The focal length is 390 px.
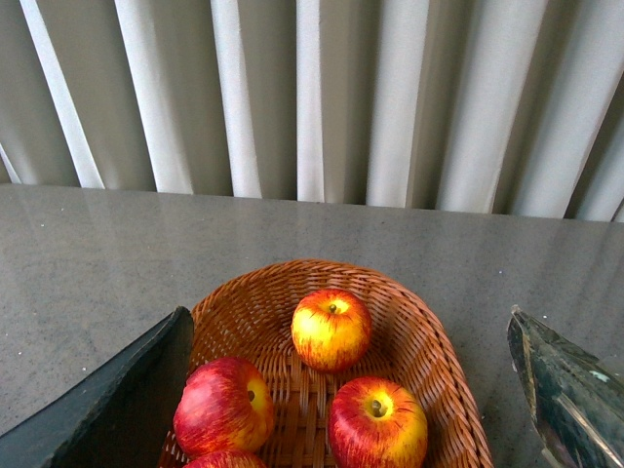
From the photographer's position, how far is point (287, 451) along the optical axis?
0.305 meters

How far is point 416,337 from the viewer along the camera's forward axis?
35.1 cm

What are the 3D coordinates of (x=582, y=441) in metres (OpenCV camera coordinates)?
(0.052, 0.038, 0.074)

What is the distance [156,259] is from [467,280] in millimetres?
431

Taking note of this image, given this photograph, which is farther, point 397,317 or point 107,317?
point 107,317

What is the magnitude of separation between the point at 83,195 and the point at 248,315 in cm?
52.9

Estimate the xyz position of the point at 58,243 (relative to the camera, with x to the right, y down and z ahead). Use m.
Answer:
(-0.390, 0.005, 0.597)

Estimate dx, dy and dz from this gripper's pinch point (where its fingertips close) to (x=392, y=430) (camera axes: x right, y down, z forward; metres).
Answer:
(0.045, 0.104, 0.153)

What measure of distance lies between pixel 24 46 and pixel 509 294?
2.736 feet

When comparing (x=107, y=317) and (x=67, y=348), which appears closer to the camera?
(x=67, y=348)

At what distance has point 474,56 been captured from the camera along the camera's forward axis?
56.3 cm

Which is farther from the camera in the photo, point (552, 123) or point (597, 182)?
point (597, 182)

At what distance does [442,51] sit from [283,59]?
0.240 m

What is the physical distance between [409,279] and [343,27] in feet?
1.194

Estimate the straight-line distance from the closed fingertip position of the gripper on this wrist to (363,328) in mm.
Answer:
250

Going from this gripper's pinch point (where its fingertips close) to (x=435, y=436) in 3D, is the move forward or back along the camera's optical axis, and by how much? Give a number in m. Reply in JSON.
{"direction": "forward", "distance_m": 0.186}

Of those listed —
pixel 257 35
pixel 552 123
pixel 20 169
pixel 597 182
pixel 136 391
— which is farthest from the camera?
pixel 20 169

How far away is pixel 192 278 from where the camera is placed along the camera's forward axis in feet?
1.699

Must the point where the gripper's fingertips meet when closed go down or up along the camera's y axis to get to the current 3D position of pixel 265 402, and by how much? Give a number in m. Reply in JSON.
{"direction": "down", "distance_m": 0.099}

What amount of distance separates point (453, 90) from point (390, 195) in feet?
0.644

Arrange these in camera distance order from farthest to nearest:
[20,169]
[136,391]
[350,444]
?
[20,169], [350,444], [136,391]

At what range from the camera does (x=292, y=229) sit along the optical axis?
0.627m

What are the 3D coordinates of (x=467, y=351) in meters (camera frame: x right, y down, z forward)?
(0.163, 0.117, 0.405)

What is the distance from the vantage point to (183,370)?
0.307 feet

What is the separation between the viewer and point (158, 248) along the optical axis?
582 mm

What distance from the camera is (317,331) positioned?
1.101 feet

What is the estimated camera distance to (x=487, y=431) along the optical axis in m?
0.329
